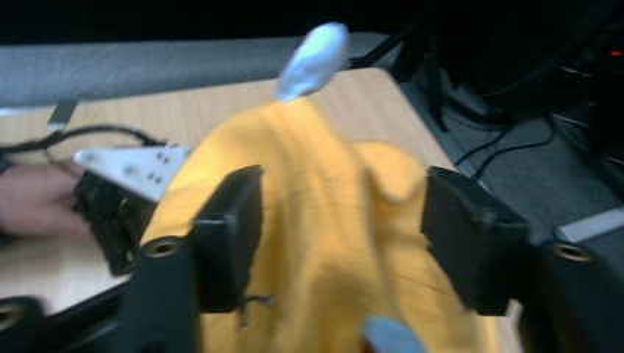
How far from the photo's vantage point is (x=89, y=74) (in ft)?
3.865

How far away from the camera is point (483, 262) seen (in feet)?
0.235

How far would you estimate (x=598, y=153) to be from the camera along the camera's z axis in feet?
4.282

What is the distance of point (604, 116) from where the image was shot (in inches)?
54.88

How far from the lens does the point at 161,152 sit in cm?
27.2

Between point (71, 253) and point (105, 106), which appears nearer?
point (71, 253)

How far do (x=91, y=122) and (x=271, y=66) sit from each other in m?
1.033

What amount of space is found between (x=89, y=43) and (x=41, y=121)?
3.381 ft

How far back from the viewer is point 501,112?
61.55 inches

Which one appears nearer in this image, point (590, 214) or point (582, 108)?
point (590, 214)

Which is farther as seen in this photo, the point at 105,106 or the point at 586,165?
the point at 586,165

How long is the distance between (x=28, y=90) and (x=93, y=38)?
0.289 meters

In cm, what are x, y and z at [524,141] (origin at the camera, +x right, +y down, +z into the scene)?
(102.7, -17.0, 152.2)

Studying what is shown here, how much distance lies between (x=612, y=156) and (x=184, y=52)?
2031 mm

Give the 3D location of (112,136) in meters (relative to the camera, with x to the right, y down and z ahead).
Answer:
(-0.265, -0.055, 0.424)

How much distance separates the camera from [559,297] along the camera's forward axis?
0.056 meters

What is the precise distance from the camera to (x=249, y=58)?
1371 millimetres
